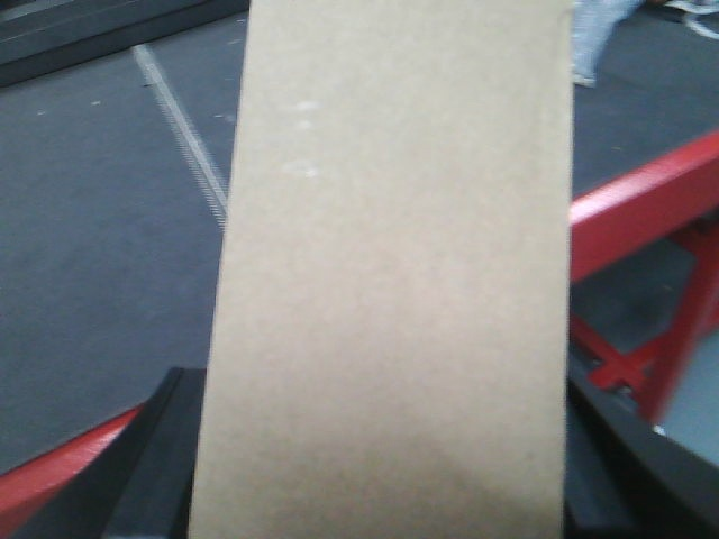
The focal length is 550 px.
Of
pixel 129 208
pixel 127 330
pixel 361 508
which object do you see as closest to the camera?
pixel 361 508

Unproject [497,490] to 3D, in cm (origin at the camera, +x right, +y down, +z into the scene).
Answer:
(1.9, 3.3, 7.7)

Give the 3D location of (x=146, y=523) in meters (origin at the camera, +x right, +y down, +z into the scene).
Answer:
(-0.026, 0.033, 0.069)

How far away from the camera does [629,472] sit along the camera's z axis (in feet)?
0.243

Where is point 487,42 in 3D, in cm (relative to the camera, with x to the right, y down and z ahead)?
(2.0, -3.3, 8.9)

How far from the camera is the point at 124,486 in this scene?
7.3 cm

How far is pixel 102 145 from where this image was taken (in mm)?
826

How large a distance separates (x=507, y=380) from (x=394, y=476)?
0.068ft

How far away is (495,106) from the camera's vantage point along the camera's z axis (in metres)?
0.085

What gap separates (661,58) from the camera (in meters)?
0.800

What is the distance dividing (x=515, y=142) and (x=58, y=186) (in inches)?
31.95

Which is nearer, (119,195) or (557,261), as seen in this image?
(557,261)

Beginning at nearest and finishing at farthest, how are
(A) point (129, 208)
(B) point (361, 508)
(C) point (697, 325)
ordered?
(B) point (361, 508)
(A) point (129, 208)
(C) point (697, 325)

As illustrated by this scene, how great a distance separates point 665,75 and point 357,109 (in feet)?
2.720

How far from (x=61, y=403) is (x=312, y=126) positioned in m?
0.495

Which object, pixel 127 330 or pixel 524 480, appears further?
pixel 127 330

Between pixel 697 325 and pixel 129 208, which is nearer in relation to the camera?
pixel 129 208

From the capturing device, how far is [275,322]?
0.265 ft

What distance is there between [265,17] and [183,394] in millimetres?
65

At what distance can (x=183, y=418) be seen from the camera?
0.089 meters

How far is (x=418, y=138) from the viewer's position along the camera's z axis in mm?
84

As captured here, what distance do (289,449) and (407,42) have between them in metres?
0.065

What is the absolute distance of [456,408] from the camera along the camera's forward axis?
0.079m
